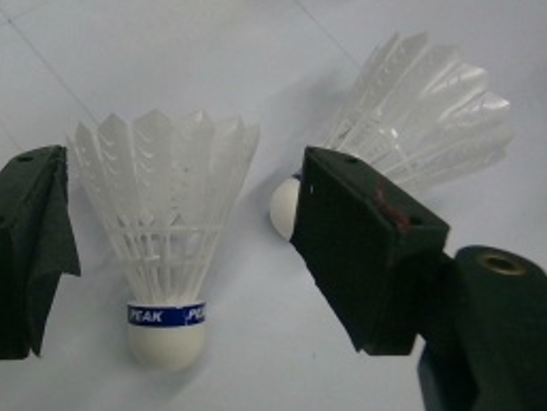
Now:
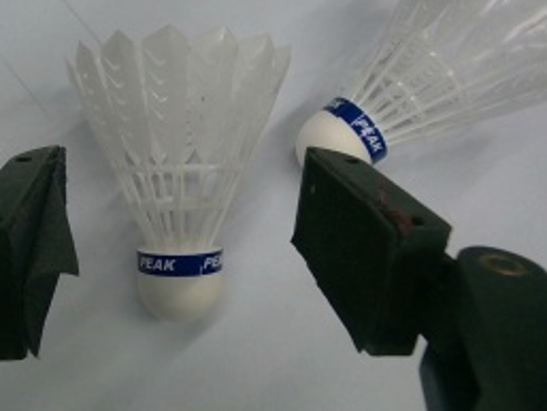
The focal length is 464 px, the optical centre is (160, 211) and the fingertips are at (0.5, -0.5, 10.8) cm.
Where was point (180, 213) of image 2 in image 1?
[166, 269]
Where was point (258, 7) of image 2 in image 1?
[232, 91]
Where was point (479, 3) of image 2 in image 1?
[415, 90]
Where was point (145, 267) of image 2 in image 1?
[135, 319]
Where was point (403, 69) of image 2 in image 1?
[360, 141]
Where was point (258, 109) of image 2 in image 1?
[233, 178]
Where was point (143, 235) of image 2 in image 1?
[133, 290]
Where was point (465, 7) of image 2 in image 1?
[404, 93]
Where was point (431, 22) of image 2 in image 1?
[377, 104]
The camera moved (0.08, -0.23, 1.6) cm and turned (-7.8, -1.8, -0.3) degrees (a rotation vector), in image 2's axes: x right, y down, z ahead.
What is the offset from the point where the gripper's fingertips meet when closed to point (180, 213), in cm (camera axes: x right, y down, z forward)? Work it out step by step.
Match in image 1: (166, 269)
Lens distortion: small
With the camera's turn undone = (166, 269) rotated by (7.8, 1.8, 0.3) degrees = (180, 206)
Parallax in y = 206 - 213 = -7 px, too small to triangulate
Depth ~ 12.5 cm
Right of the camera = (x - centre x) * depth / focal length = (180 - 160) * 12.5 / 464 = 0.5 cm
Down from the camera = (y - centre y) * depth / focal length = (213 - 211) * 12.5 / 464 = 0.1 cm
From the fingertips = (right, down, depth) - fingertips = (0.5, 0.1, 12.5) - (0.5, -0.5, 10.8) = (0.0, 0.6, 1.7) cm
Between the fingers? maybe
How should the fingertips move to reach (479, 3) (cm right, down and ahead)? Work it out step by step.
Match in image 1: (415, 90)
Lens distortion: small
With the camera's turn undone = (415, 90) rotated by (7.8, 1.8, 0.3) degrees = (448, 18)
Parallax in x = 448 - 479 = -31 px
Pixels from centre = 448 - 160 = 288 px
Depth = (focal length * move right - pixels from centre * move ahead) / parallax = (464 * 0.08 - 288 * 1.6) / (-31) = (37.12 - 460.8) / (-31) = -423.68 / (-31) = 13.7 cm
Right of the camera = (x - centre x) * depth / focal length = (479 - 160) * 13.7 / 464 = 9.4 cm
Down from the camera = (y - centre y) * depth / focal length = (3 - 211) * 13.7 / 464 = -6.1 cm
From the fingertips = (right, down, depth) - fingertips = (9.4, -6.1, 13.7) - (0.5, -0.5, 10.8) = (8.9, -5.6, 2.9) cm
Between the fingers? no
